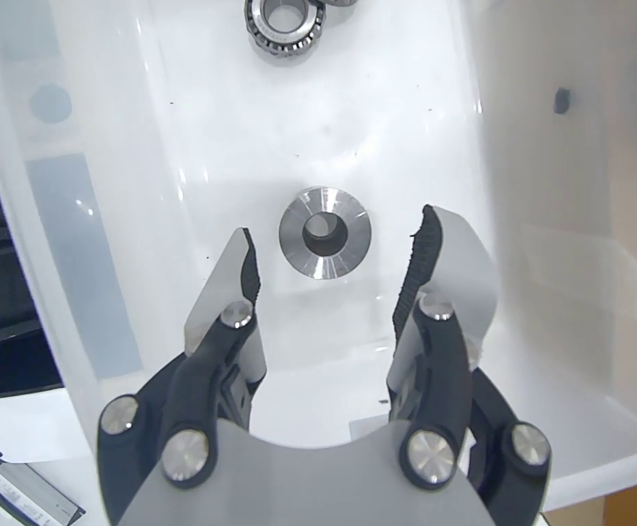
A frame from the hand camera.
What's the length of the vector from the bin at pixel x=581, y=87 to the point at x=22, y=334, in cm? That's roughly 66.8 centimeters.
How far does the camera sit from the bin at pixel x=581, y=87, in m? I'd say 0.106 meters.
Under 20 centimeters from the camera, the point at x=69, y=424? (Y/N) N
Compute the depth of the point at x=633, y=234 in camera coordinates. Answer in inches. Around 4.1 inches.
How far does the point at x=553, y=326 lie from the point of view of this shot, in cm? 16.0 centimeters or so.
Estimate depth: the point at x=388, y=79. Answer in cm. About 16.0 centimeters.
